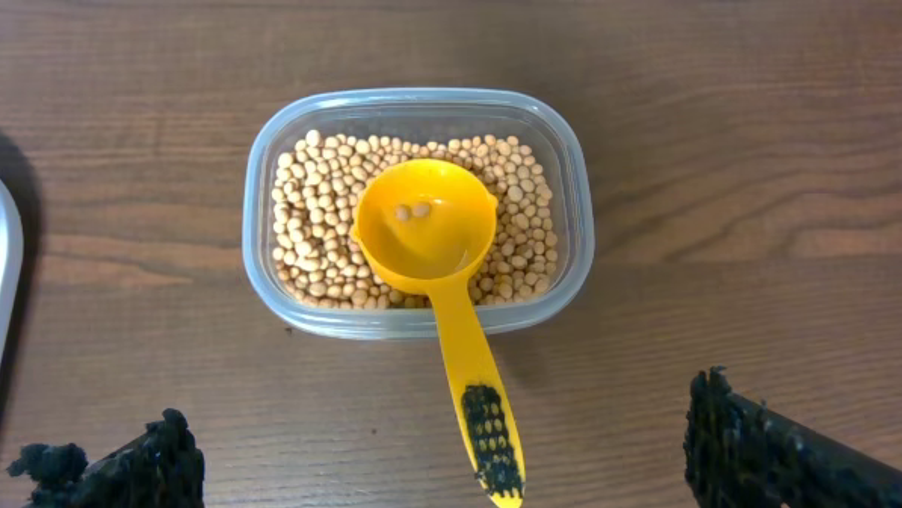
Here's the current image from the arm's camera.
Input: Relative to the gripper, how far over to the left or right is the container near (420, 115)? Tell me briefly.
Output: 0.3 centimetres to the left, roughly.
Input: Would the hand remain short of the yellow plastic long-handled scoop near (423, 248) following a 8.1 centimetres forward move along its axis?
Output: yes
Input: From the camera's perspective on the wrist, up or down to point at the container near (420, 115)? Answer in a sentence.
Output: It's up.
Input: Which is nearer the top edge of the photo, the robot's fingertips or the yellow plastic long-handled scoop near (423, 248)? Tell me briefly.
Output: The yellow plastic long-handled scoop near (423, 248) is nearer the top of the photo than the robot's fingertips.
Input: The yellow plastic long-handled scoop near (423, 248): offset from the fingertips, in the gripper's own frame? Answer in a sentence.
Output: You'd move 0.1 centimetres to the left, 2.3 centimetres down and 15.9 centimetres forward.
